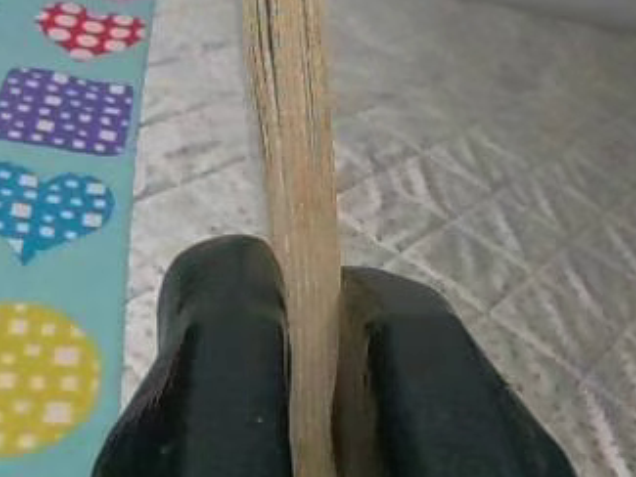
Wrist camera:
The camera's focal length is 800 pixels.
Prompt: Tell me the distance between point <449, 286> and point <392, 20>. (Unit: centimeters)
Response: 59.0 centimeters

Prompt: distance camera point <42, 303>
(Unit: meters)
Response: 0.580 meters

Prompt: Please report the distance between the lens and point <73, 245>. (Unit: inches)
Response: 25.1 inches

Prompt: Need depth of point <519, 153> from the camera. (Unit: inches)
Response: 38.5 inches

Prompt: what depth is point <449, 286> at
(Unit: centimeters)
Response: 73.7 centimeters

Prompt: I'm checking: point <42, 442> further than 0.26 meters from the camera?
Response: yep

